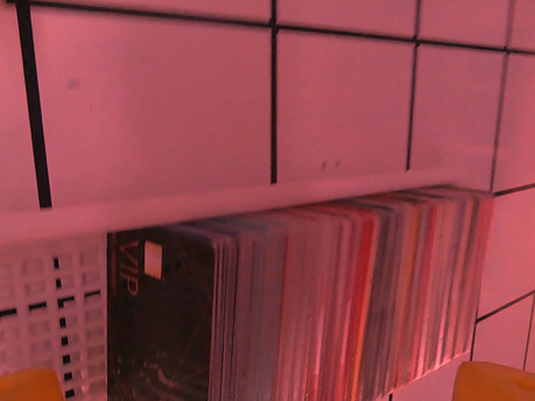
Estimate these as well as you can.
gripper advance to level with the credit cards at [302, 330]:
2.2 inches
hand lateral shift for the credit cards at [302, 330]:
right: 0.7 inches
